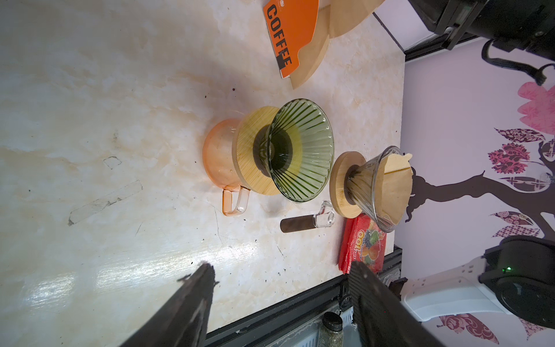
Checking: how far is the surface at (459,141) from my camera right now?
(a) 25.7 inches (b) 14.3 inches
Answer: (a)
For this image, determine the depth of the surface at (407,252).
(a) 6.6 inches (b) 29.4 inches (c) 13.9 inches
Answer: (b)
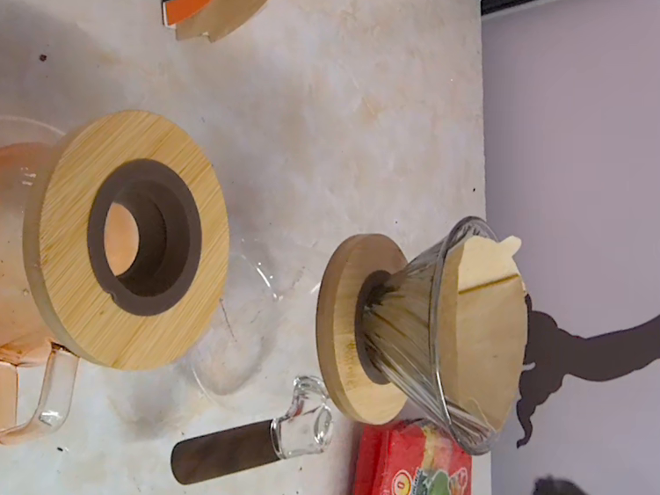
Checking: how far is the surface at (248,115) from my camera right now?
(a) 17.5 inches (b) 10.0 inches
Answer: (a)
For this image, determine the depth of the surface at (571,248).
(a) 16.1 inches (b) 34.2 inches
Answer: (b)
